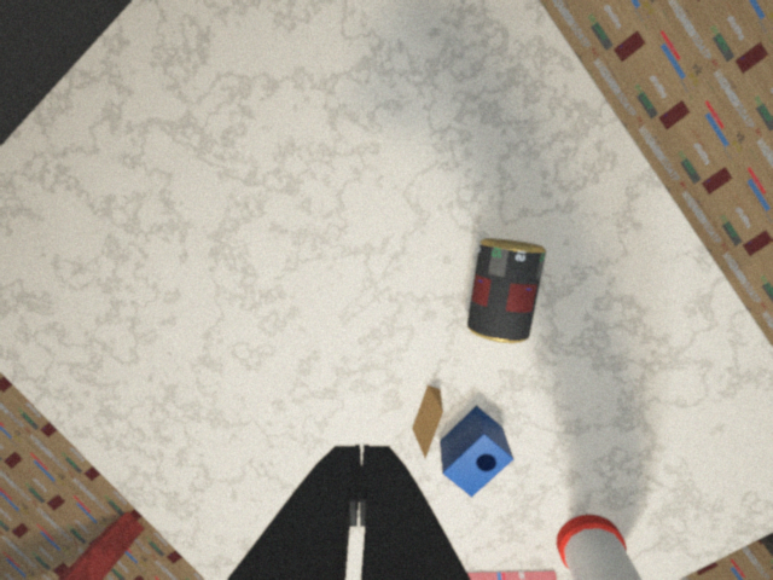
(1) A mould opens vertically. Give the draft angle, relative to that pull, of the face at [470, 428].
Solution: 0°
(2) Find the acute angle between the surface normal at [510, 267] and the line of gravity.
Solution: 10°
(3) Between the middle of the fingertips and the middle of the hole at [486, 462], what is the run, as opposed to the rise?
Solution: 24.5 cm
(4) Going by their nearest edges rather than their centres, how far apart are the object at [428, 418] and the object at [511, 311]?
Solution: 10.1 cm
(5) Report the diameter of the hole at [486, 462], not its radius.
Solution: 2.5 cm
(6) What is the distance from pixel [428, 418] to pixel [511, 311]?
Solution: 18.4 cm
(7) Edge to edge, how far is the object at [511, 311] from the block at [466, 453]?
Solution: 11.5 cm
